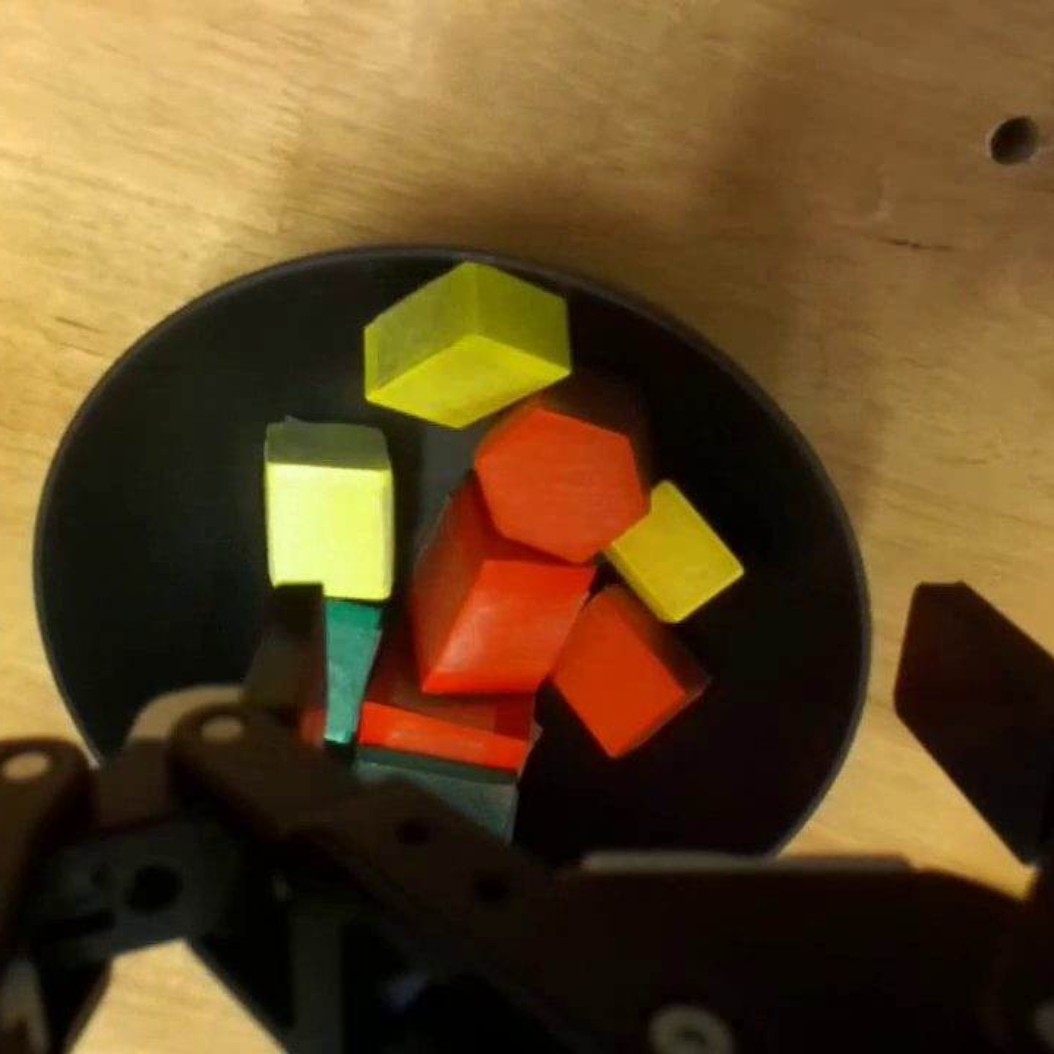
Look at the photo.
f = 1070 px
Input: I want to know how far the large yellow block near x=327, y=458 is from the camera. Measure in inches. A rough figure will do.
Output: That's 10 in.
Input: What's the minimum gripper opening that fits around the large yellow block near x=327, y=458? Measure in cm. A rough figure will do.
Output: 3 cm wide.
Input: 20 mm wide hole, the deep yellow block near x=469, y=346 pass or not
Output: no
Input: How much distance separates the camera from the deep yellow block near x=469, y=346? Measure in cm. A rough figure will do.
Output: 21 cm from the camera.
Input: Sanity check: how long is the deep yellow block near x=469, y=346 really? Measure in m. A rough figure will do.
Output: It measures roughly 0.05 m.
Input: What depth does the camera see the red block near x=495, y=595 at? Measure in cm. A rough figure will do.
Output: About 24 cm.
